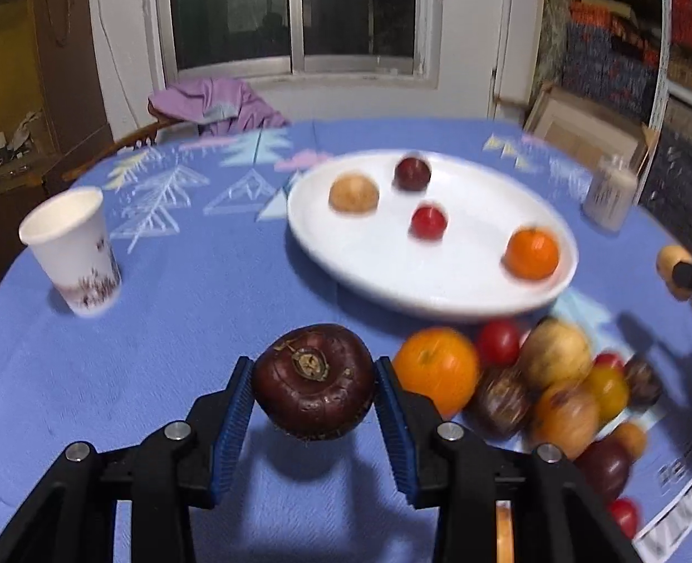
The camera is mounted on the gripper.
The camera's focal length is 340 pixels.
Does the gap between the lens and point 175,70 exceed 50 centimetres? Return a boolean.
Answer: true
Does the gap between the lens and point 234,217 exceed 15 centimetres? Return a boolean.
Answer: true
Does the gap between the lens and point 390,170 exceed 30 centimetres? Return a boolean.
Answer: true
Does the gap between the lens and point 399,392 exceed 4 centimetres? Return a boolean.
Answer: true
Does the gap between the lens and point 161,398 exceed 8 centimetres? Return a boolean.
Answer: true
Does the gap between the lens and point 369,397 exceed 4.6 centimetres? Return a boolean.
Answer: true
